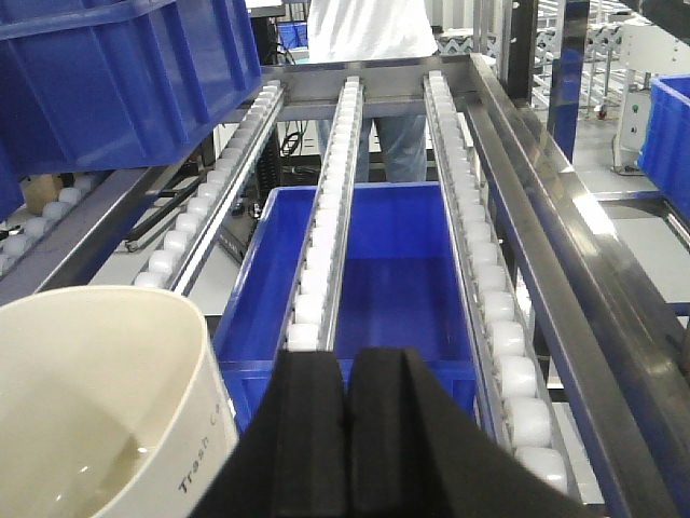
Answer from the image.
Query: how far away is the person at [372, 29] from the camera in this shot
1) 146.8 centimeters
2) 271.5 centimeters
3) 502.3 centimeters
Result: 1
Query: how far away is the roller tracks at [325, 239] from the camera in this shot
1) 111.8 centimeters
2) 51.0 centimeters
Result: 2
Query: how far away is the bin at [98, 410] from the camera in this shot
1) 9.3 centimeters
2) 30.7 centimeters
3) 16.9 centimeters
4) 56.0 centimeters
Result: 2
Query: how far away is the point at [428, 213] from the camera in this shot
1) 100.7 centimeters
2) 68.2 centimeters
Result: 1
